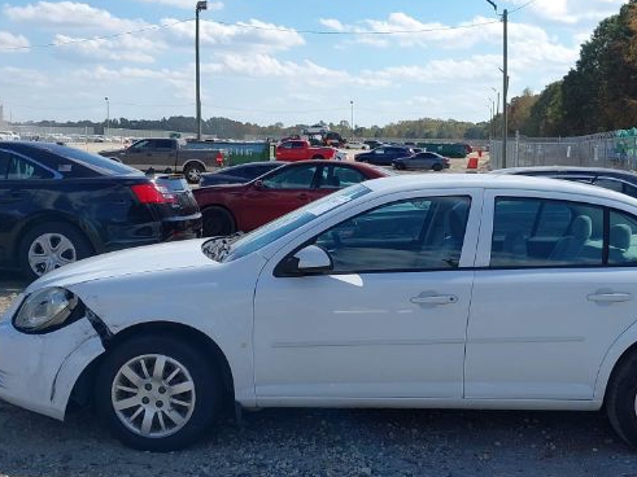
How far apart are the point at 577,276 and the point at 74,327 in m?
2.83

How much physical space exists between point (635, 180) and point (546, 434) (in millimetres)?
5687

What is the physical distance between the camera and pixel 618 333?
4960mm

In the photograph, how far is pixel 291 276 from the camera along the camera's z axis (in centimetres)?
504

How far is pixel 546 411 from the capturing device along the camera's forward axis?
5.71m

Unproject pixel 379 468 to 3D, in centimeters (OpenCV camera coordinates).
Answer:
(34, 126, 493)

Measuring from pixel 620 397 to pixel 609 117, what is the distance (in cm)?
7727

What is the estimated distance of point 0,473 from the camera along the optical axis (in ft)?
16.0

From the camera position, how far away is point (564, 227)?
16.8 ft

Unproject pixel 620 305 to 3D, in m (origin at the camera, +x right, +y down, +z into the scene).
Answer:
(1.71, 0.38, 4.96)

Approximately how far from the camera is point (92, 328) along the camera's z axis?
5.11 m

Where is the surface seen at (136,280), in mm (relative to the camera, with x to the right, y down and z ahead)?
(-1002, 234, 5139)

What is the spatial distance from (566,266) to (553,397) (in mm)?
751

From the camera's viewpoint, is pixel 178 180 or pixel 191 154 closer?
pixel 178 180

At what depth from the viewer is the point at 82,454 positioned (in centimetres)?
512

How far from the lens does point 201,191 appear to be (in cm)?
1436

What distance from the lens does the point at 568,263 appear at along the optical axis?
5.09 meters

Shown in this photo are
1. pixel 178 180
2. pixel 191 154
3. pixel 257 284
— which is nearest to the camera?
pixel 257 284

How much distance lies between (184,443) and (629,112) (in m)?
75.5

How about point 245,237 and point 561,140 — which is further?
point 561,140

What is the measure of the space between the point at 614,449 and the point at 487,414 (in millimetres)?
879

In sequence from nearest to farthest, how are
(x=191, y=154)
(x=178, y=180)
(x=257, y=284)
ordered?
(x=257, y=284), (x=178, y=180), (x=191, y=154)

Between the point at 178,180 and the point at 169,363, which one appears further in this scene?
the point at 178,180
